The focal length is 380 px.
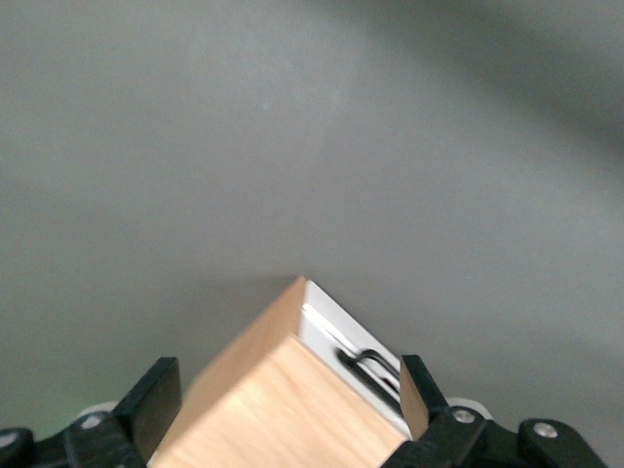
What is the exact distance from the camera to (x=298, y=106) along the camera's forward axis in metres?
0.535

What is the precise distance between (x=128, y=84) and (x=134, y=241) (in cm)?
22.9

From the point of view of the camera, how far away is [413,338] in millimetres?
602

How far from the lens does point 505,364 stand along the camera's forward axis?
0.608 m

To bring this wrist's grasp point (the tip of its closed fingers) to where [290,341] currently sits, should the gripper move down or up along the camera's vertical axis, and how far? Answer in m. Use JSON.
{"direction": "down", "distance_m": 0.042}

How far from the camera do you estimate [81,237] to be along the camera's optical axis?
580 millimetres

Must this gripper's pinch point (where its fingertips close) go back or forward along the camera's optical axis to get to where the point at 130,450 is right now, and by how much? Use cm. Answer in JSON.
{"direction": "back", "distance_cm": 7.6}

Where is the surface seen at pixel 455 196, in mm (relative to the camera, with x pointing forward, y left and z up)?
(557, -208, 62)

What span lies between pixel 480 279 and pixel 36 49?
726 mm

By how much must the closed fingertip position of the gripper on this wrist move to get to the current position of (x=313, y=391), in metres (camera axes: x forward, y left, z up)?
(0.225, -0.009, -0.096)

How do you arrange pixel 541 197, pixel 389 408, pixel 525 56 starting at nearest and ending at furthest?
1. pixel 389 408
2. pixel 525 56
3. pixel 541 197

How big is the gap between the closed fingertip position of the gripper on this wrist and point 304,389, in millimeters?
243

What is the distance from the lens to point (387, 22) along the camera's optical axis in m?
0.511

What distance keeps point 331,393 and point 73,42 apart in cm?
57.5

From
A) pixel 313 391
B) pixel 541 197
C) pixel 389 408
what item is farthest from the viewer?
pixel 541 197

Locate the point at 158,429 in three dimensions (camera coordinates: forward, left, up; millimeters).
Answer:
(131, 55, -67)

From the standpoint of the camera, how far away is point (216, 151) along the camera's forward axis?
550mm

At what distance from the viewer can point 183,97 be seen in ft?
1.755

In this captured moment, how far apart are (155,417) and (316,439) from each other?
316mm

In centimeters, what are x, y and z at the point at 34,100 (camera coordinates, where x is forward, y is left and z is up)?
(53.9, 40.4, 19.8)

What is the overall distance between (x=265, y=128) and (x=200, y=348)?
1.194 feet

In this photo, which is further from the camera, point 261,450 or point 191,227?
point 191,227

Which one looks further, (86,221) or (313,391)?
(86,221)

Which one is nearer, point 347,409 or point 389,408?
point 347,409

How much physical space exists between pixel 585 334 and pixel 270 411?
0.517 metres

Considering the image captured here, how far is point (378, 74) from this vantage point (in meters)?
0.525

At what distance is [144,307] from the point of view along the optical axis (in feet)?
1.972
